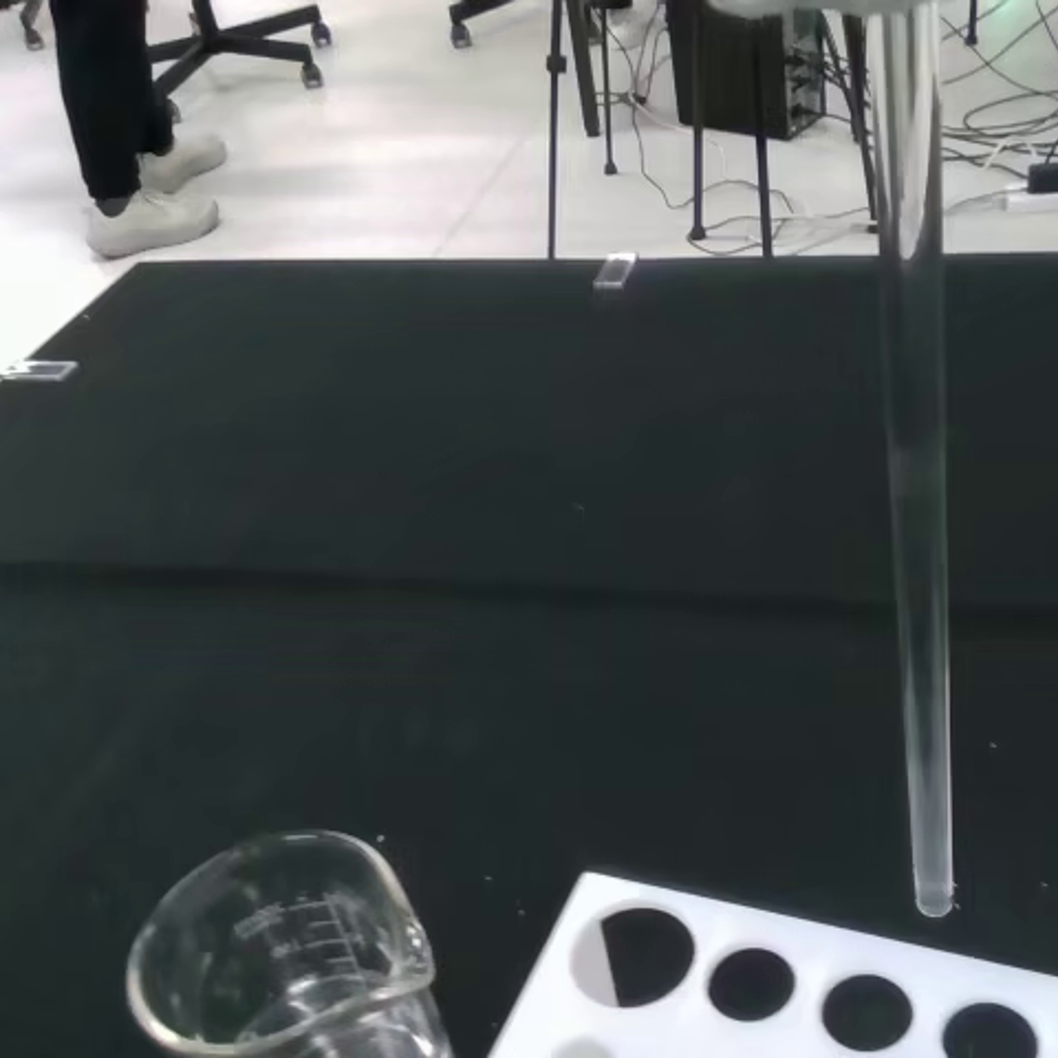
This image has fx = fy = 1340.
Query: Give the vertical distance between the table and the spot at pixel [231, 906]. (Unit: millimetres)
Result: 82 millimetres
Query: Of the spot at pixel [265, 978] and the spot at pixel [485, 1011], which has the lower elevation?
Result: the spot at pixel [485, 1011]
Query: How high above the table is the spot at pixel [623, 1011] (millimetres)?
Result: 89 millimetres
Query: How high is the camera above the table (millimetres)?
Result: 373 millimetres
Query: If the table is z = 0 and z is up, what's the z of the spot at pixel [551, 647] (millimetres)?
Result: 0 millimetres
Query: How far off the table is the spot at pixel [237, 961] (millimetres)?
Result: 64 millimetres
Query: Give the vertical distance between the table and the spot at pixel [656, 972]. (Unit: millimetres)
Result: 82 millimetres
